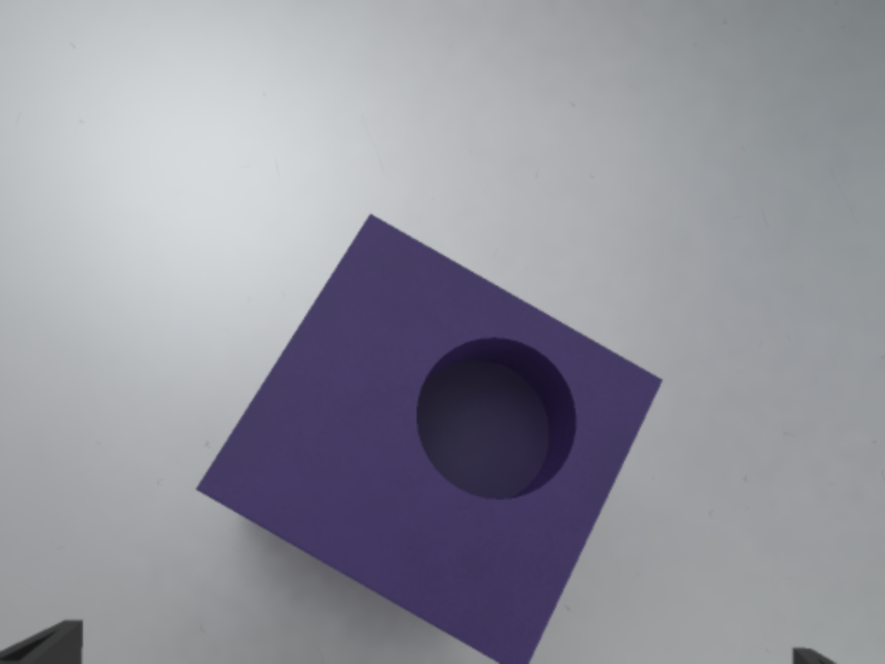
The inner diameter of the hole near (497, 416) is 1.2 in.
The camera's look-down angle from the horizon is 74 deg.
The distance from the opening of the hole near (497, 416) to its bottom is 0.8 in.
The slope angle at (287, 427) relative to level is 0 deg.
